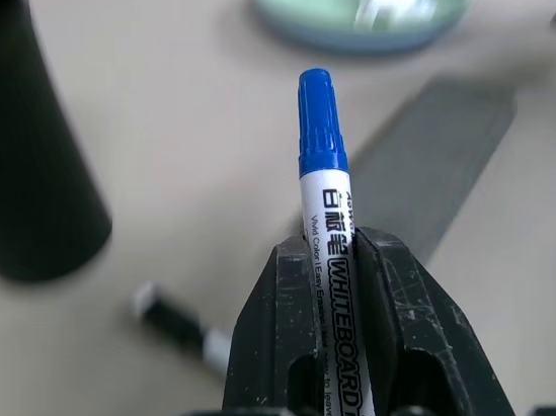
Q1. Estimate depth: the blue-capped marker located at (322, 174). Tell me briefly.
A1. 106 millimeters.

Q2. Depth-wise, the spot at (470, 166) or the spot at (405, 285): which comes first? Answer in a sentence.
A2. The spot at (405, 285) is closest.

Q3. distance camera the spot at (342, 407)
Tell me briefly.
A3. 83 millimeters.

